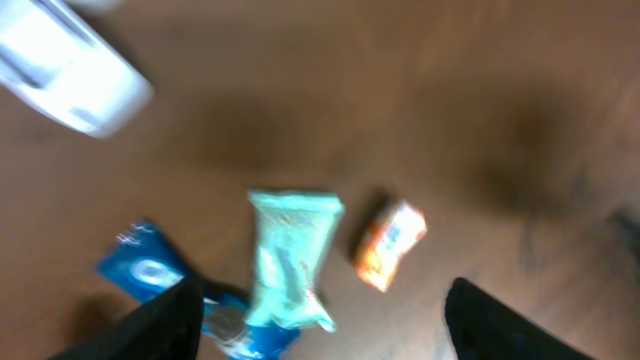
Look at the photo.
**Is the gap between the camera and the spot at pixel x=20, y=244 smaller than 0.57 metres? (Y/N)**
Y

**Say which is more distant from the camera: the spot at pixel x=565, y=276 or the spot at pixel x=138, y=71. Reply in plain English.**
The spot at pixel x=138, y=71 is the more distant one.

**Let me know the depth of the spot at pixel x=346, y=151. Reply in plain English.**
0.351 metres or so.

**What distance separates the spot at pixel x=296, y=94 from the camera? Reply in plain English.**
I'd say 0.369 metres.

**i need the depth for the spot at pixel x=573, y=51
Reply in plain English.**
Roughly 0.365 metres.

